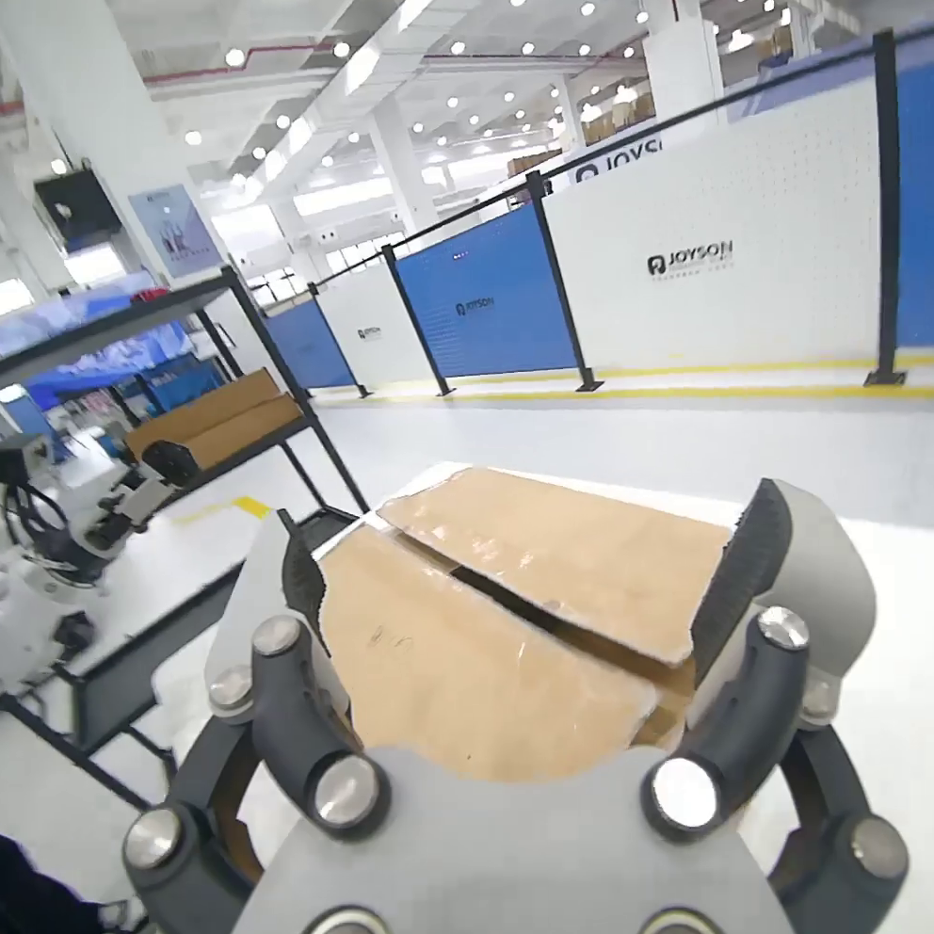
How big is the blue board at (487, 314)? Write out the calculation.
Physical size: about 91.2 cm
Endpoints: (463, 232), (504, 372)
Size in the image = sqrt((504 - 463)^2 + (372 - 232)^2) = 146 px
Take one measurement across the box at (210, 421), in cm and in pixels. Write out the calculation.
Physical size: about 13.7 cm
Endpoints: (199, 397), (227, 457)
Size in the image = sqrt((227 - 199)^2 + (457 - 397)^2) = 66 px
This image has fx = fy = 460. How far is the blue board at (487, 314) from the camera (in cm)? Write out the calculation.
Depth = focal length * physical size / size in the image = 460 * 91.2 / 146 = 287.3 cm
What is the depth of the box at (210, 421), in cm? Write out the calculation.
Depth = focal length * physical size / size in the image = 460 * 13.7 / 66 = 95.5 cm
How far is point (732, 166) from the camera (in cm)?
174.1
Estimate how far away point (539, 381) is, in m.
3.00
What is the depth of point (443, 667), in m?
0.26
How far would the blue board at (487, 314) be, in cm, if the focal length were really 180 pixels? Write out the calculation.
Depth = focal length * physical size / size in the image = 180 * 91.2 / 146 = 112.4 cm
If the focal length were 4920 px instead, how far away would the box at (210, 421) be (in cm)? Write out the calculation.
Depth = focal length * physical size / size in the image = 4920 * 13.7 / 66 = 1021.3 cm
